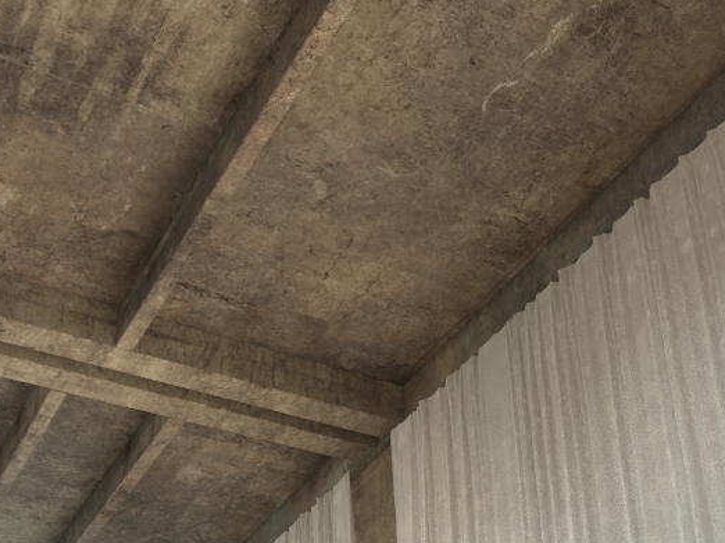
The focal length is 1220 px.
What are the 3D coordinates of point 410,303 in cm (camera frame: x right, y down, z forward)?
(53, 36, 1381)

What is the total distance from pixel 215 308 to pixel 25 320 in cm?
204

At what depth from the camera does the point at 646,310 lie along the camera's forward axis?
35.7 feet

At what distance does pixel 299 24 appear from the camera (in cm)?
1045

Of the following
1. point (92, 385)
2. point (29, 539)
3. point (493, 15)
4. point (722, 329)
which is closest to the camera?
point (722, 329)

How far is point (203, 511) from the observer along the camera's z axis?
1765cm

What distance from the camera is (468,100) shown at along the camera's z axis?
11472mm

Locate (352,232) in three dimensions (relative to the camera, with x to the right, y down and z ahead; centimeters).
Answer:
(-10, -38, 1285)

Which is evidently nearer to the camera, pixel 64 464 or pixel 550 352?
pixel 550 352

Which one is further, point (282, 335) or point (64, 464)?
point (64, 464)

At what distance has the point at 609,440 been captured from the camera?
35.5 feet

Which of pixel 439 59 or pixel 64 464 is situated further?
pixel 64 464

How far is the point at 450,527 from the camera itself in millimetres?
12711

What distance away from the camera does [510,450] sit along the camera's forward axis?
12.2 meters

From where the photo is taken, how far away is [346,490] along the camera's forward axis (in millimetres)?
15301

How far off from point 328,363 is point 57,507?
5341 mm

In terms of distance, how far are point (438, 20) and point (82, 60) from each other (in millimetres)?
3032

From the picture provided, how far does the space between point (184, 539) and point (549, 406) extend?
27.7ft

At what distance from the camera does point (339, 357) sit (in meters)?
14.6

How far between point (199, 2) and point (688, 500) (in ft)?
18.6

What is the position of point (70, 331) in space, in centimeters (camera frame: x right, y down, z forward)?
(-311, 64, 1324)

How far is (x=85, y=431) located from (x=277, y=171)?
5.46 meters

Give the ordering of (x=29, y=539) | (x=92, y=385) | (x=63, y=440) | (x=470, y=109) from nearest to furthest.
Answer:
1. (x=470, y=109)
2. (x=92, y=385)
3. (x=63, y=440)
4. (x=29, y=539)
